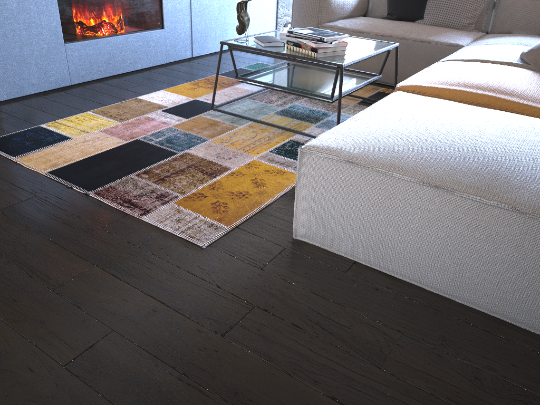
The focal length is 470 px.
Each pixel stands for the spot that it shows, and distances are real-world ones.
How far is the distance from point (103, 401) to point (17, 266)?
623 millimetres

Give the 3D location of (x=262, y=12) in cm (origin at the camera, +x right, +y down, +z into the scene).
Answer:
(-7, -189, 458)

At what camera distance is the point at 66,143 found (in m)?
2.27

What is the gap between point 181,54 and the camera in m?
3.85

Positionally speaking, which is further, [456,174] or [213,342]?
[456,174]

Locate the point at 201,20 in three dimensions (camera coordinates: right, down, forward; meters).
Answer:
(-0.57, -1.55, 3.92)

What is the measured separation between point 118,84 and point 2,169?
1377mm

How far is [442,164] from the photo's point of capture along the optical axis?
1.36 meters

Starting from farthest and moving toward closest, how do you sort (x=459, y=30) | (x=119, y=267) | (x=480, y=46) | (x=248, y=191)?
(x=459, y=30)
(x=480, y=46)
(x=248, y=191)
(x=119, y=267)

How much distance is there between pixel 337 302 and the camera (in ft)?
4.49

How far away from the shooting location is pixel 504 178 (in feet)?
4.22

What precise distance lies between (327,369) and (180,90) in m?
2.41

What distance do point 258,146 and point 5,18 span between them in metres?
1.63

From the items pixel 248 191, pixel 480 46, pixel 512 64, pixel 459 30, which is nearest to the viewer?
pixel 248 191

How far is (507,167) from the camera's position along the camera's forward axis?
4.34ft

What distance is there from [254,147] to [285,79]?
0.65 metres

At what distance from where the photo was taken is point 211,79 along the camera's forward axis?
3.39 metres

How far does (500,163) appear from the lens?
1.34 m

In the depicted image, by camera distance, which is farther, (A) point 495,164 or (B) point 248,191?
(B) point 248,191

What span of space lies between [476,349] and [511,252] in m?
0.27

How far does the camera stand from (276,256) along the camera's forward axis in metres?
1.55

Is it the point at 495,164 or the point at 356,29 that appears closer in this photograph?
the point at 495,164

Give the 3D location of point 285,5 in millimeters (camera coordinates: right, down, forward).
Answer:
(156, -2073, 4846)
